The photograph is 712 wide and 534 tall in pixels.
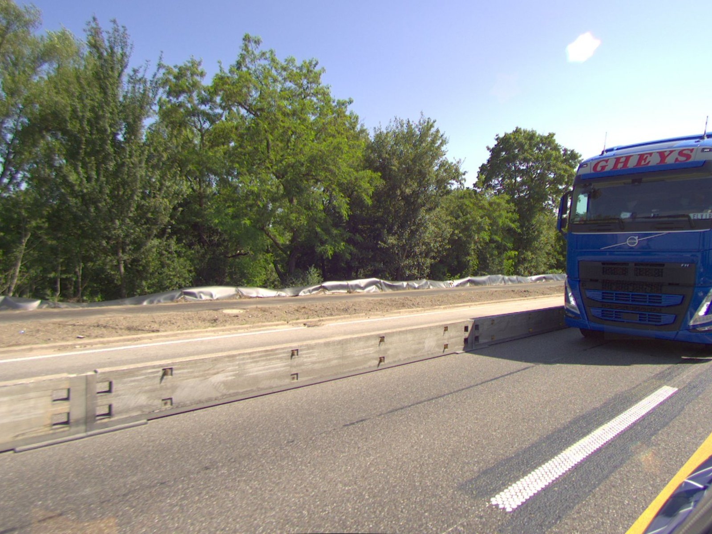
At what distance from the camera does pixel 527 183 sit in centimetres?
3191

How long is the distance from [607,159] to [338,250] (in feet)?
43.0

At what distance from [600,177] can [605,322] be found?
2574 mm

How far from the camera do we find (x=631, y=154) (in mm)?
8082

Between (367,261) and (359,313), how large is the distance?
10.8 m

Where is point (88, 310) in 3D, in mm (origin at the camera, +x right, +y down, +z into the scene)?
(-6380, 1004, 10380)

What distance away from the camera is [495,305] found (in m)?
15.4

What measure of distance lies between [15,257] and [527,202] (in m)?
30.7

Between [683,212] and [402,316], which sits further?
[402,316]

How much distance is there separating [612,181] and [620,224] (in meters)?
0.87

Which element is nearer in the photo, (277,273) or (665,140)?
(665,140)

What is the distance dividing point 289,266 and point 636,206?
1454 centimetres

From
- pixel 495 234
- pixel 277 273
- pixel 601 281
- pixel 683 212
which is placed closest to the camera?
pixel 683 212

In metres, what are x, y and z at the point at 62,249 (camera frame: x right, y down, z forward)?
(-9.14, -0.51, 13.49)

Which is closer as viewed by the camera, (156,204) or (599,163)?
(599,163)

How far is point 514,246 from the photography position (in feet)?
108

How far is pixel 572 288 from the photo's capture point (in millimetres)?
8557

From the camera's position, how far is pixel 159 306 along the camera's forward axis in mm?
11559

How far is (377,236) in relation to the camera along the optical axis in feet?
76.0

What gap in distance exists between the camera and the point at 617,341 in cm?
847

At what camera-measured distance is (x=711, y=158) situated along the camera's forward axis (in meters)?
7.19

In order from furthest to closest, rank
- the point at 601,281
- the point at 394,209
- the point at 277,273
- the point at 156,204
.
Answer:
the point at 394,209
the point at 277,273
the point at 156,204
the point at 601,281

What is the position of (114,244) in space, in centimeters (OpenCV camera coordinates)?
(-830, -72, 1491)
